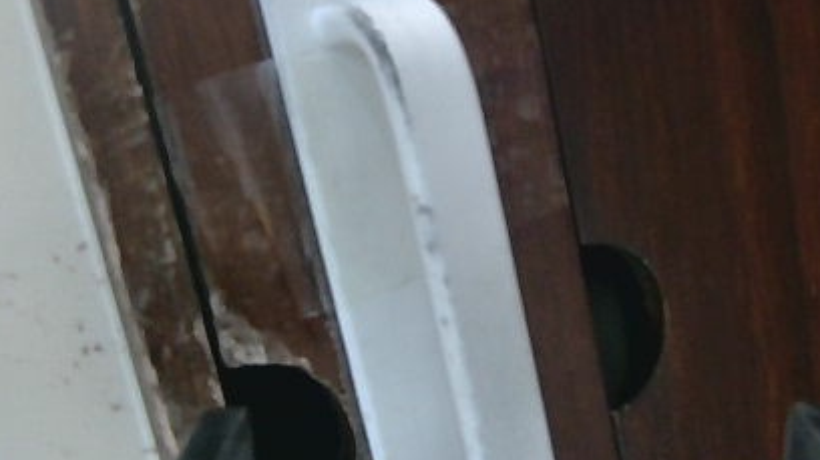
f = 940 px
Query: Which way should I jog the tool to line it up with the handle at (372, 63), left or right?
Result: It's left for the handle at (372, 63).
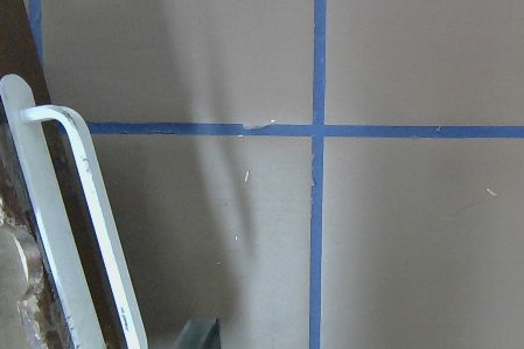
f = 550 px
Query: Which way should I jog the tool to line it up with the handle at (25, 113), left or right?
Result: It's left for the handle at (25, 113).
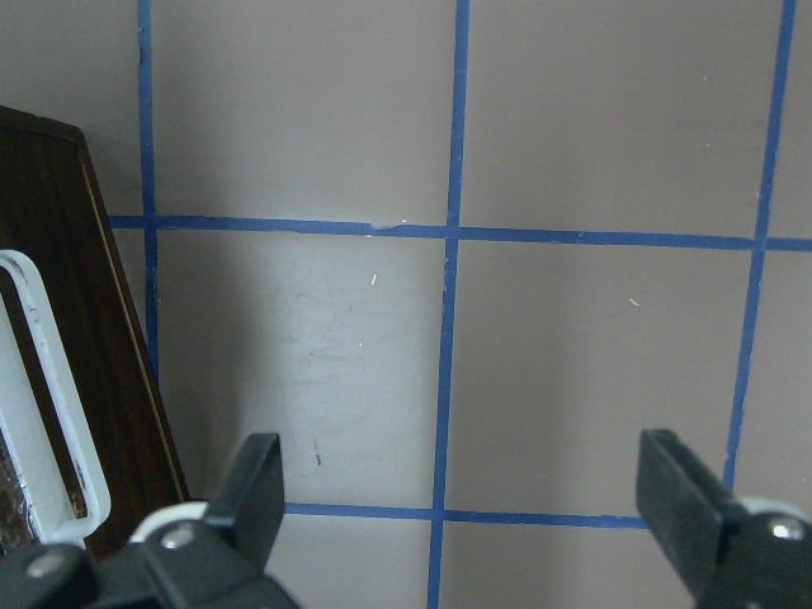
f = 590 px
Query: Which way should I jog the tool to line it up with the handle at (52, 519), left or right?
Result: It's left for the handle at (52, 519).
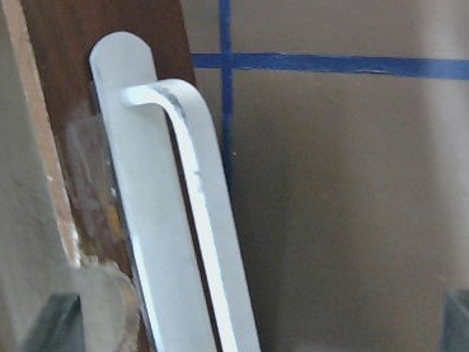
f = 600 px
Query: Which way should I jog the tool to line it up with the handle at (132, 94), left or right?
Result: It's left for the handle at (132, 94).
